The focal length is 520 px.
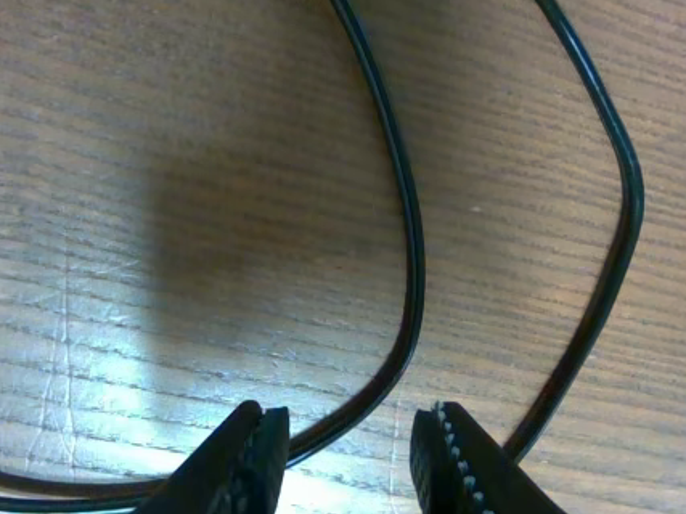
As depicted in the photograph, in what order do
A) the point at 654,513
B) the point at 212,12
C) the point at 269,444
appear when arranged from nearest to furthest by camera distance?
the point at 269,444, the point at 212,12, the point at 654,513

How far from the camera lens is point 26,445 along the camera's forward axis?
12.7 cm

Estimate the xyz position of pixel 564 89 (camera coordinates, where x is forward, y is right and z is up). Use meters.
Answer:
(0.143, 0.062, 0.047)

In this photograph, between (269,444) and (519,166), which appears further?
(519,166)

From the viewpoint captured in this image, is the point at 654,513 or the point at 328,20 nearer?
the point at 328,20

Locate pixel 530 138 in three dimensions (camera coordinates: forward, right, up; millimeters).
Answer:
(143, 52, 33)

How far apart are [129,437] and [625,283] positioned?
0.144 meters

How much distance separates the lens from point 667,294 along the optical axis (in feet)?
0.515

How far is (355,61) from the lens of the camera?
0.432 feet

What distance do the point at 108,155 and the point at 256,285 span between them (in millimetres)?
47

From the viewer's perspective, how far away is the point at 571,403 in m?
0.155

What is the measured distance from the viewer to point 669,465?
0.538ft

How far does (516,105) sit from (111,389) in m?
0.129

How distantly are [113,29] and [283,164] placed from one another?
0.050m

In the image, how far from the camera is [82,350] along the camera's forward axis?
12.7 cm

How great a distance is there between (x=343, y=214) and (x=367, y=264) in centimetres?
1.5

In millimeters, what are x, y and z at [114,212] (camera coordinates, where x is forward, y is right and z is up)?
(125, -55, 11)

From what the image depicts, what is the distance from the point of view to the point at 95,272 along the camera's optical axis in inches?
4.94

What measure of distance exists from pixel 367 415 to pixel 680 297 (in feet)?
0.338

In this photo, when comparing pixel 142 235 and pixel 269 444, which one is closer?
pixel 269 444

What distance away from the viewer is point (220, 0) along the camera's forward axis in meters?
0.124

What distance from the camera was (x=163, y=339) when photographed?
130 millimetres

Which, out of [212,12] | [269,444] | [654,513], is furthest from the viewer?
[654,513]
